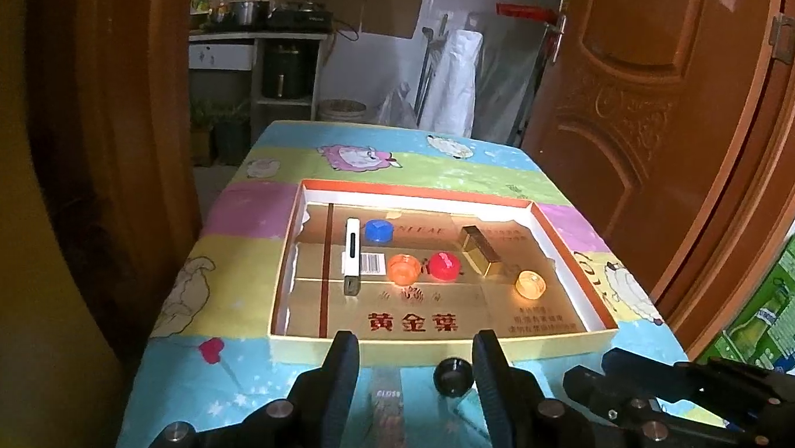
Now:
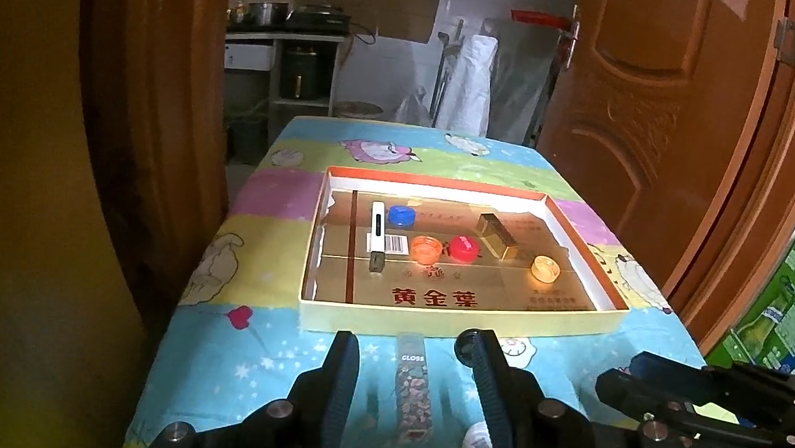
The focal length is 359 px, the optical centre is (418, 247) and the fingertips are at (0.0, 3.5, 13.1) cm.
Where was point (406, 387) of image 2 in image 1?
[381, 425]
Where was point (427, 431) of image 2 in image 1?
out of view
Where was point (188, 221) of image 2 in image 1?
[156, 245]
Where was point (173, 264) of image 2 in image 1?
[143, 293]
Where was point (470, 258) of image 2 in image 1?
[451, 276]
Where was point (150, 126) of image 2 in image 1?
[107, 152]
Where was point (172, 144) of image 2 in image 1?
[133, 168]
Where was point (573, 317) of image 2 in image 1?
[561, 339]
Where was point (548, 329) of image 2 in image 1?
[534, 352]
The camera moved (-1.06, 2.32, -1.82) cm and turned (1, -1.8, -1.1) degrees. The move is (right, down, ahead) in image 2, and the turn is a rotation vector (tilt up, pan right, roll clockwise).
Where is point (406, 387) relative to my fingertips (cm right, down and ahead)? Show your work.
In image 1: (381, 425)
Lens distortion: too large to triangulate
Depth by eye ≈ 21.9 cm
Right of the camera ≈ -0.8 cm
Down from the camera ≈ 9.0 cm
From the fingertips = (right, down, depth) - fingertips = (-0.8, 9.0, 21.9) - (0.0, 3.5, 13.1) = (-0.8, 5.5, 8.8) cm
Between the fingers? no
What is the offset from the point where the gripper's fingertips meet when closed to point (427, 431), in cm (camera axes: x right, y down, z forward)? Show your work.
In image 1: out of view, so can't triangulate
Depth by eye ≈ 19.7 cm
Right of the camera ≈ 0.5 cm
Down from the camera ≈ 11.1 cm
From the fingertips = (right, down, depth) - fingertips = (0.5, 11.1, 19.7) - (0.0, 3.5, 13.1) = (0.5, 7.6, 6.6) cm
Between the fingers? no
